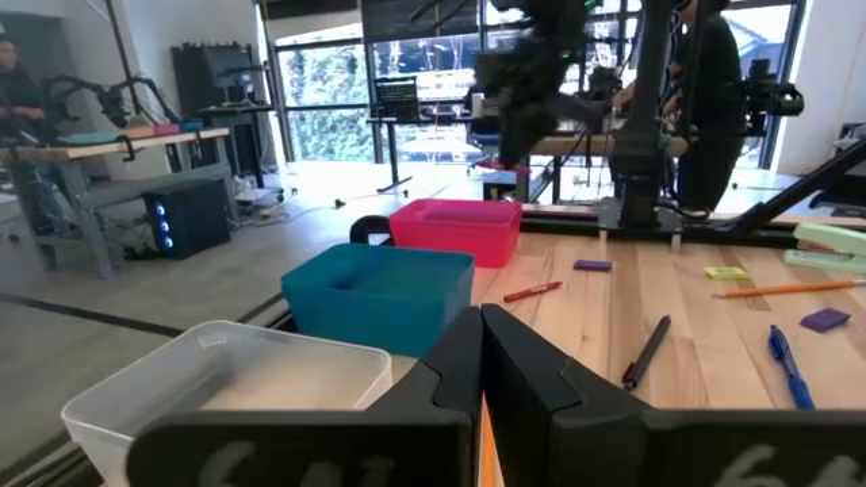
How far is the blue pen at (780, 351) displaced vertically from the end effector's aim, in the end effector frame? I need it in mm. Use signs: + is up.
-167

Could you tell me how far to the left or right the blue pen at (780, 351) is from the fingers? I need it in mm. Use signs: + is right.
301

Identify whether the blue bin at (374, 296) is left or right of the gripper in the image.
left

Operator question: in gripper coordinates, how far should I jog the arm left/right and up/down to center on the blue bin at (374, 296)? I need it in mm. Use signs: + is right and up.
[-70, -127]

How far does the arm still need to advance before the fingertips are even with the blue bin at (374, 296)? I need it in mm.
273

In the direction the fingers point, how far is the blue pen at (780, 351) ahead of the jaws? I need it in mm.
244

